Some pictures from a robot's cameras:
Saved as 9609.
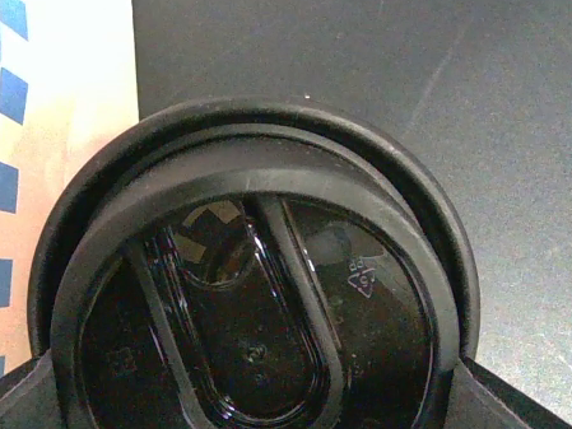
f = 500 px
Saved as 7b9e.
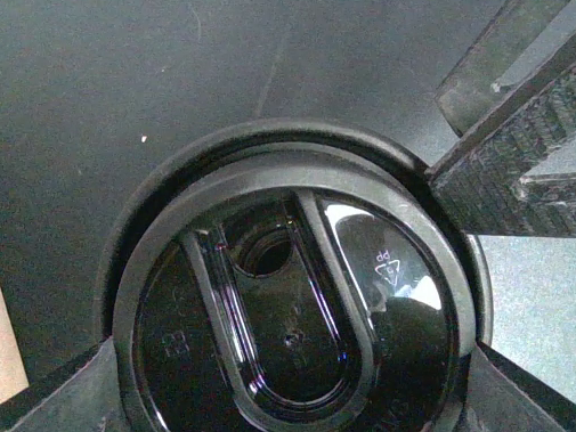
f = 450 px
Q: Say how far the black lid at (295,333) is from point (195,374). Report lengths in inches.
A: 0.8 inches
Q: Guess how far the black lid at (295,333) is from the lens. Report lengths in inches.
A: 3.5 inches
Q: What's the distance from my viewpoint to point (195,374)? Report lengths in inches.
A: 3.4 inches
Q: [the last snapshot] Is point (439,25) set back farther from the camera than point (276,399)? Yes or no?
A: Yes
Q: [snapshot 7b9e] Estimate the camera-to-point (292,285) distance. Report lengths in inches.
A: 3.5 inches
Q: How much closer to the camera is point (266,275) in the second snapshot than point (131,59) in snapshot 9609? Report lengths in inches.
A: 5.6 inches
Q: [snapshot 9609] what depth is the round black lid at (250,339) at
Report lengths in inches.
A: 3.5 inches
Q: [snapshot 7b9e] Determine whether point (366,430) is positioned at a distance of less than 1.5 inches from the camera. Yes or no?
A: No
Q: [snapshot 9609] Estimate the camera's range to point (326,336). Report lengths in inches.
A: 3.4 inches
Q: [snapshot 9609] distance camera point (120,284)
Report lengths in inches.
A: 3.3 inches
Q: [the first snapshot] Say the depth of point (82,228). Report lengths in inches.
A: 3.7 inches
